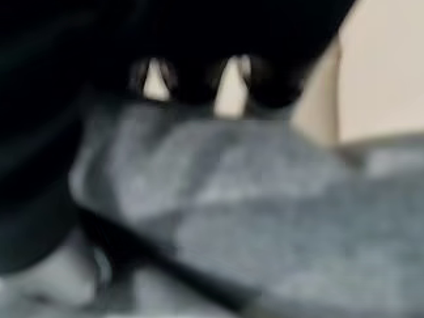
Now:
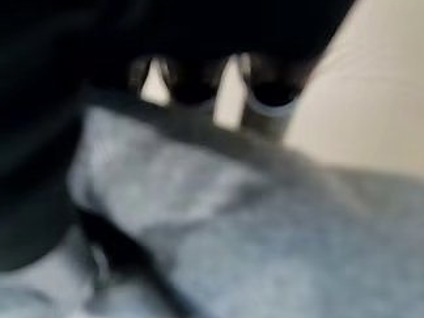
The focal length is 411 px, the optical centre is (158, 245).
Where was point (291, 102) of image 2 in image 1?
on the gripper
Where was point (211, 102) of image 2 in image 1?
on the gripper
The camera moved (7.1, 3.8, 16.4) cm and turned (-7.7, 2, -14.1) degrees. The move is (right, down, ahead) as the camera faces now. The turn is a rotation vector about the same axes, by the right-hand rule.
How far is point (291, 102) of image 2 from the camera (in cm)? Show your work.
In image 1: it moves with the camera, so can't triangulate
Depth by eye: about 10.6 cm
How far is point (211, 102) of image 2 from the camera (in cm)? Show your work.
In image 1: it moves with the camera, so can't triangulate
Depth by eye: about 11.5 cm
